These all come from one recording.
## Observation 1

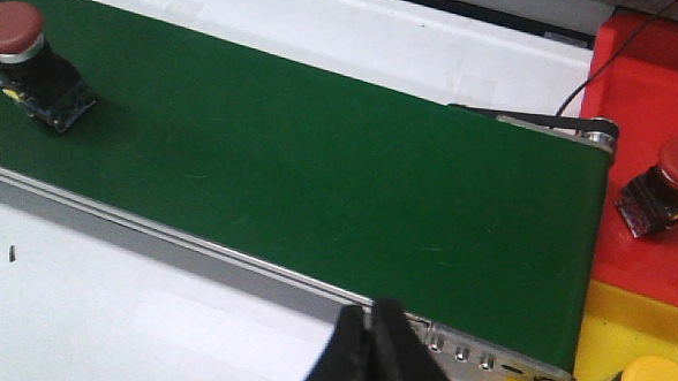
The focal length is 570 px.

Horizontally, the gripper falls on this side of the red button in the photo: right
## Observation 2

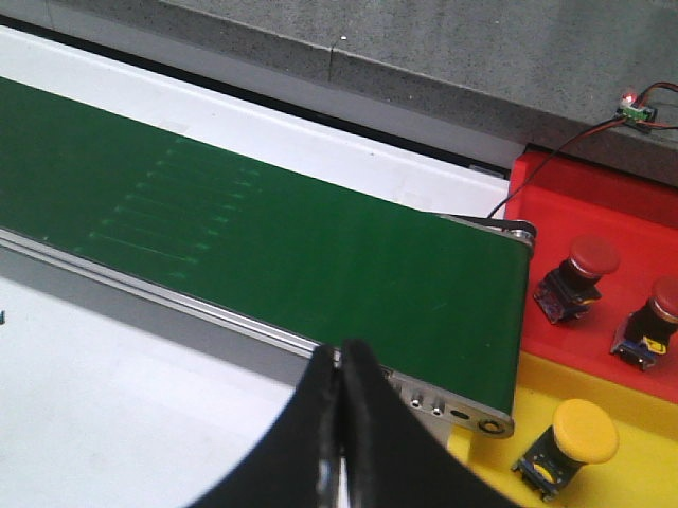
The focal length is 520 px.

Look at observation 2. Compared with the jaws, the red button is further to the right in the image.
